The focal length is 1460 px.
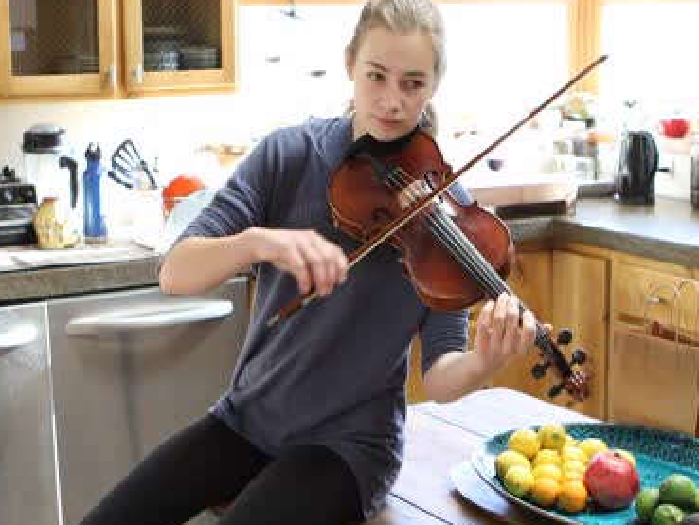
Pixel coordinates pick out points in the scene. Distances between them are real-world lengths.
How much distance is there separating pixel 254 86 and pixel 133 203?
0.61m

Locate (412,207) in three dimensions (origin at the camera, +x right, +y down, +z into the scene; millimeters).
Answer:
(95, -83, 2209)

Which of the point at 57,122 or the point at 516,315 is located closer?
the point at 516,315

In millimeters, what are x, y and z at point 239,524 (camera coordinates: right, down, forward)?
(-158, 377, 2105)

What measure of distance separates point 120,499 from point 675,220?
89.1 inches

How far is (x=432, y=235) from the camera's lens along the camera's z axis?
7.31 ft

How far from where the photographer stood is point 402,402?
237 centimetres

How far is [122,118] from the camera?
13.8ft

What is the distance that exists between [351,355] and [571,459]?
0.41 m

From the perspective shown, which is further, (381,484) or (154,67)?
(154,67)

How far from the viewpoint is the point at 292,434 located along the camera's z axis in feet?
7.62

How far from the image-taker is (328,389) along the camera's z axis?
7.63 feet

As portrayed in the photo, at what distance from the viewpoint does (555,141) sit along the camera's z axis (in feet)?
15.7

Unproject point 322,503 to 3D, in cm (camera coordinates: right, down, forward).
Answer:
(-4, 35, 213)

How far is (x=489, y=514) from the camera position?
2.13 m

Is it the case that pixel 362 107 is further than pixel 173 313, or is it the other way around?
pixel 173 313

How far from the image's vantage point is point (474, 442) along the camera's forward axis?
2468 millimetres

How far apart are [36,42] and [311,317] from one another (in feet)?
5.65

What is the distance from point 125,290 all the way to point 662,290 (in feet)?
4.57

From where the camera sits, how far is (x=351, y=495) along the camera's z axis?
7.08ft

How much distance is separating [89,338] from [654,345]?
1.75m
